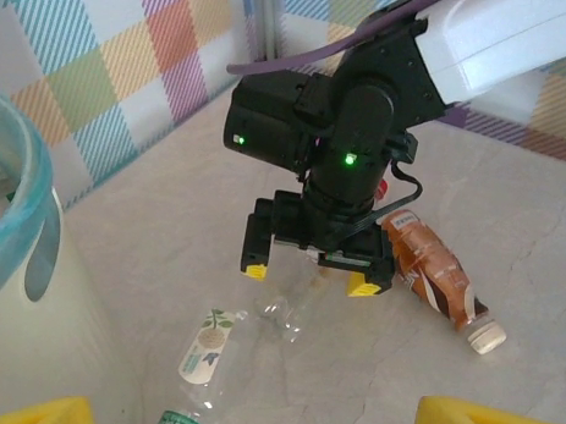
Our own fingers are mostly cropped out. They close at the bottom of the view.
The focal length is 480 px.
What direction, left or right, puts the gripper in line with the white cap at <489, 336>?
Options: right | left

right

What direction, left or right, puts the gripper in line with the orange-labelled bottle at <426, 264>?
Options: left | right

right

camera to the white cap at <489, 336> distance pls
Options: 45 centimetres | 23 centimetres

45 centimetres

